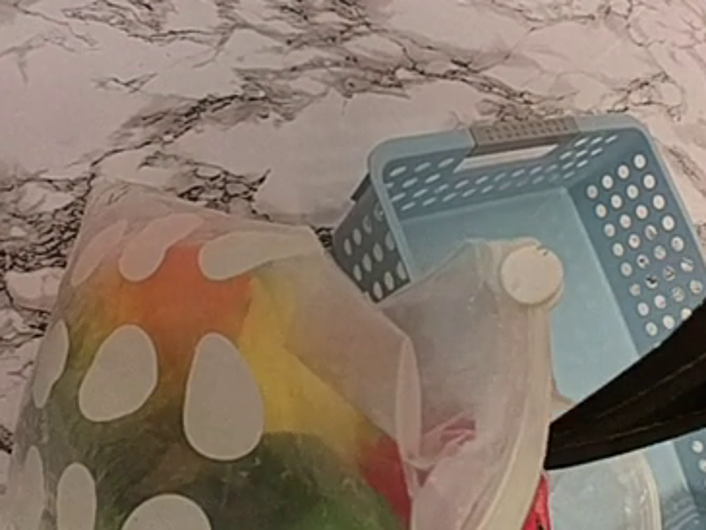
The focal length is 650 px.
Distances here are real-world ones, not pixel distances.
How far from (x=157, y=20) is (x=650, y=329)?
0.383 m

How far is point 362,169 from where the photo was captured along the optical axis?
394mm

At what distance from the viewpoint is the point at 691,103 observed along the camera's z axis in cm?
56.9

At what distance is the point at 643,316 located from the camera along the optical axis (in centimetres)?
41.7

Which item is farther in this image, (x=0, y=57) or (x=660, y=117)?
(x=660, y=117)

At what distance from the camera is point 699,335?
0.117m

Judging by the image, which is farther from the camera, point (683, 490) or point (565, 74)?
point (565, 74)

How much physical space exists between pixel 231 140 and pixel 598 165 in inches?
9.63

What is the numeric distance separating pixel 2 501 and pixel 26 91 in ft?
0.703

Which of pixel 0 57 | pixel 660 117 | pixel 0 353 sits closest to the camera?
pixel 0 353

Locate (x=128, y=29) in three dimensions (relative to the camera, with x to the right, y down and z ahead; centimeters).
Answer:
(-13.9, -14.0, 36.5)

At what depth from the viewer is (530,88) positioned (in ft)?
1.571

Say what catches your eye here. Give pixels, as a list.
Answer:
- zip-top bag [173,418]

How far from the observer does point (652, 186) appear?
39.0cm

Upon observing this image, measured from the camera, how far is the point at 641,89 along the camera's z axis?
53.9 cm

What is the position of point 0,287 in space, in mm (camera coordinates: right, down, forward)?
(-174, 12, 292)

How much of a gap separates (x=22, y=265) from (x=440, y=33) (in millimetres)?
329

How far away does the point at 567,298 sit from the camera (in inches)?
16.41
